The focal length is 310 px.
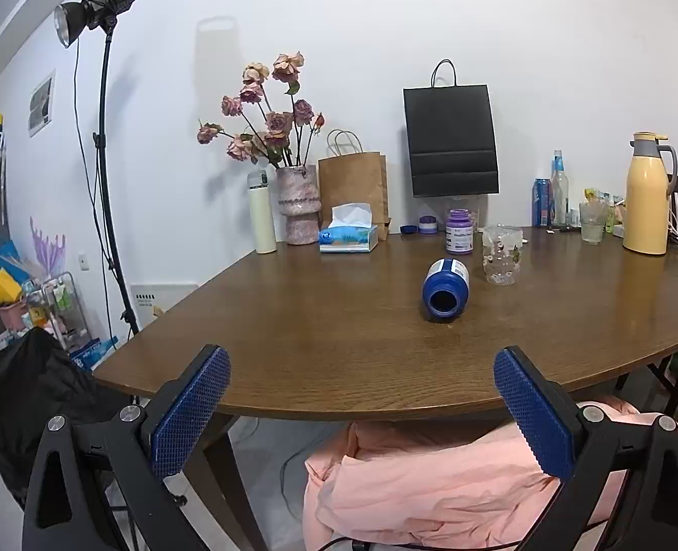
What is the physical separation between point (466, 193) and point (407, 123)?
0.857 ft

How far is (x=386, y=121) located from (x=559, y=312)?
776 millimetres

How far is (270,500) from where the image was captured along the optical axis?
0.826m

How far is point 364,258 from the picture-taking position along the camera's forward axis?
0.738m

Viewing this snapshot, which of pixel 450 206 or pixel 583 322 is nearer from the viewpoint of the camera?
pixel 583 322

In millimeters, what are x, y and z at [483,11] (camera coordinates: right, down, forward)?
(481, -903, 699)

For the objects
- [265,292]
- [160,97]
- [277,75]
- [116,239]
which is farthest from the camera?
[116,239]

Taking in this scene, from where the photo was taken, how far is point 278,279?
0.646 meters

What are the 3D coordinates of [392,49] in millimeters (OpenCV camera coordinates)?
(161, -726, 806)

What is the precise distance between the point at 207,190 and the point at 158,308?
60.6cm

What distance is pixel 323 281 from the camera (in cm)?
60.1

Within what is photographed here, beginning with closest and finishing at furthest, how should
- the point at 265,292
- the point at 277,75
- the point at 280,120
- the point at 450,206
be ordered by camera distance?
the point at 265,292 < the point at 277,75 < the point at 280,120 < the point at 450,206

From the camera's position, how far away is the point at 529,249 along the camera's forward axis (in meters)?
0.672

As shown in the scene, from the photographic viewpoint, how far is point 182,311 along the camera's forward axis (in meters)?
0.510

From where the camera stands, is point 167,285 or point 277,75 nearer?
point 277,75

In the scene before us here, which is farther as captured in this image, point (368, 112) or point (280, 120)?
point (368, 112)

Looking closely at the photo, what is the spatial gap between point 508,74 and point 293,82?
2.333 feet

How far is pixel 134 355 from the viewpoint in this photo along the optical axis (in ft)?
1.193

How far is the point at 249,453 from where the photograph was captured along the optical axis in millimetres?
1031

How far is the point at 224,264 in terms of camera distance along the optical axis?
3.707 feet

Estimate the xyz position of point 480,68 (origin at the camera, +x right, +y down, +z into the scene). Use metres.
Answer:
(0.453, -0.675, 0.780)

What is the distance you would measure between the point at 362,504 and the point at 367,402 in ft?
0.342

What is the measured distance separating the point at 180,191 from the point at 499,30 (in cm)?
131.4
